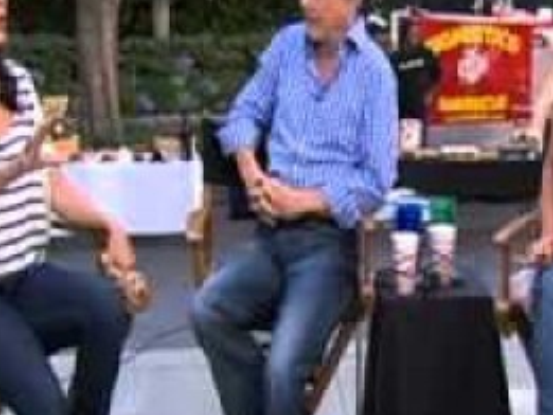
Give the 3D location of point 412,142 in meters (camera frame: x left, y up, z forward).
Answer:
(-0.75, 0.36, 7.11)

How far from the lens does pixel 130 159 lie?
7821 millimetres

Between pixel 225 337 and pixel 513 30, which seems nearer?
pixel 225 337

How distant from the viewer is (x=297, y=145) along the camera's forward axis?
2.93 m

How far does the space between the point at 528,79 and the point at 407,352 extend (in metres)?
5.06

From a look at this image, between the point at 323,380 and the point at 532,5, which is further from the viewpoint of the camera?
the point at 532,5

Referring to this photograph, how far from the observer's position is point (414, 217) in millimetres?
2802

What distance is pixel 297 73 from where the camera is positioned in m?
2.97

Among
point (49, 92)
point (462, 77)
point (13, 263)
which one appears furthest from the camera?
point (49, 92)

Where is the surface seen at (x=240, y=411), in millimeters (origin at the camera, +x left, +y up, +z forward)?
(76, -434, 2737)

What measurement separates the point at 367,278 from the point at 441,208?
0.97 feet

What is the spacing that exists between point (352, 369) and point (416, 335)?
2.19 meters

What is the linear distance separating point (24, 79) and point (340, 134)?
0.70 m

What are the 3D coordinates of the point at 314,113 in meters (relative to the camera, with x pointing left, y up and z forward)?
(-0.09, 0.21, 2.92)

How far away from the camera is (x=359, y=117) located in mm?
2900

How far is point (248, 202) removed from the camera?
3.03m

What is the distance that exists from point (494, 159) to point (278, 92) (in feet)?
13.7

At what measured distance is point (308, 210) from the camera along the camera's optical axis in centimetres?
282

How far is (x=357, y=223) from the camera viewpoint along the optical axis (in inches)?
111

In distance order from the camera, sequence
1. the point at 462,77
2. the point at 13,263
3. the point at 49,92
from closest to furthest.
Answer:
1. the point at 13,263
2. the point at 462,77
3. the point at 49,92

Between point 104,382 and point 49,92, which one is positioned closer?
point 104,382

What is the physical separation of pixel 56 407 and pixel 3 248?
0.34m

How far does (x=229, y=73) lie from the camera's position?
54.7 feet
